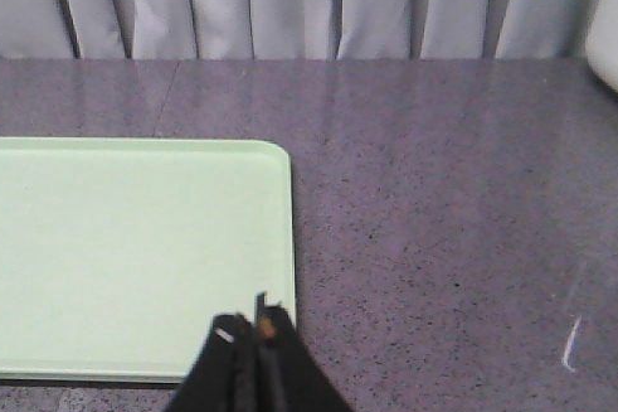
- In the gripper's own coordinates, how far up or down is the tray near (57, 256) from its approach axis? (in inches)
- down: 4.8 in
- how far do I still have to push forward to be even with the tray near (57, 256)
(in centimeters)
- 28.5 cm
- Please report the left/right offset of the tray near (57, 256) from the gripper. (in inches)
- left: 5.1 in
